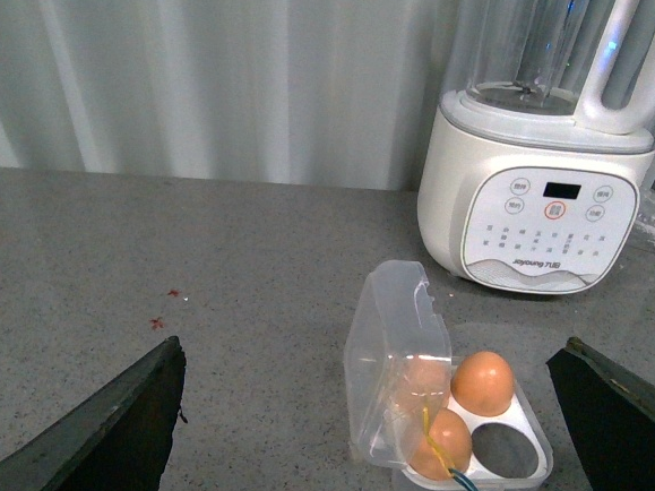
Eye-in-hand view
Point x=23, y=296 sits 43 cm from the camera.
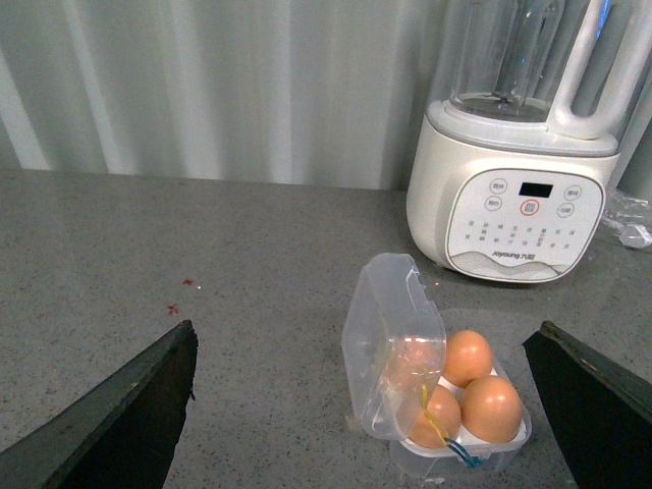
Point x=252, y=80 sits 61 cm from the camera.
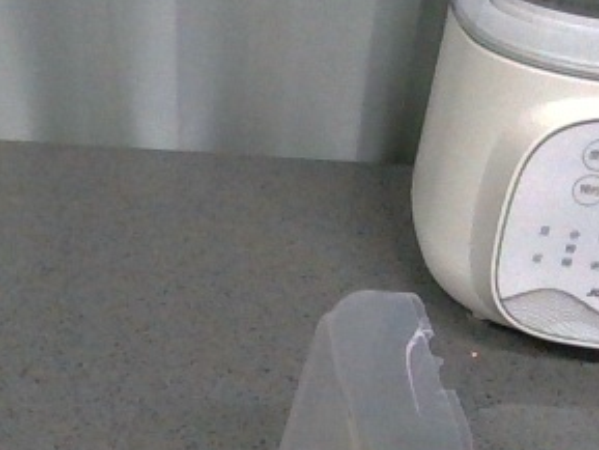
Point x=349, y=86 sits 67 cm from the camera.
